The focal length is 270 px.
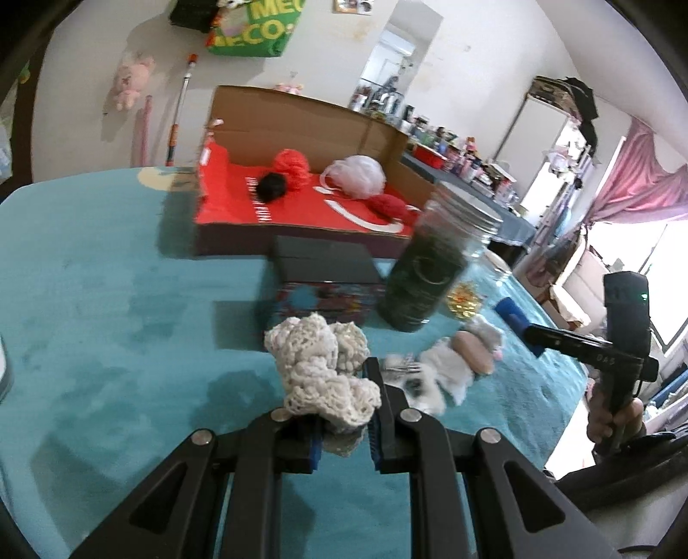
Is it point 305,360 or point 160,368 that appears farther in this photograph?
point 160,368

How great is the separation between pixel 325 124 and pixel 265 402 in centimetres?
43.2

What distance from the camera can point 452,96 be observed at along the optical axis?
3.877 ft

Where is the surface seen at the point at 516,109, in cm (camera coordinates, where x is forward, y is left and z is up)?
(132.4, -134.3, 148.1)

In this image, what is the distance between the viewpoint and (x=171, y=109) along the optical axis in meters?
0.739

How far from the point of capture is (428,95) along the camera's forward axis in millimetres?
1144

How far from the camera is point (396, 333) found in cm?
22.7

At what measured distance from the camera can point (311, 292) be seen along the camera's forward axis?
5.44 inches

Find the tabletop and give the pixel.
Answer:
(107, 301)

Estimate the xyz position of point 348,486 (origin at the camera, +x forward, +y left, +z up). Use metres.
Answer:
(0.120, -0.002, -0.105)

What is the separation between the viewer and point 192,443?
61 millimetres

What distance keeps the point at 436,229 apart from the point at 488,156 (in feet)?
6.824

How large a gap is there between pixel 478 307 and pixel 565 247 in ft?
7.086

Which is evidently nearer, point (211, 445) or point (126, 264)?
point (211, 445)

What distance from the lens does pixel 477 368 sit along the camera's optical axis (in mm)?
213

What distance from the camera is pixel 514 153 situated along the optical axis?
4.869 ft

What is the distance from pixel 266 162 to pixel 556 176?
2.016 meters

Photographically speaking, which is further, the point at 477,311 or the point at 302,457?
the point at 477,311
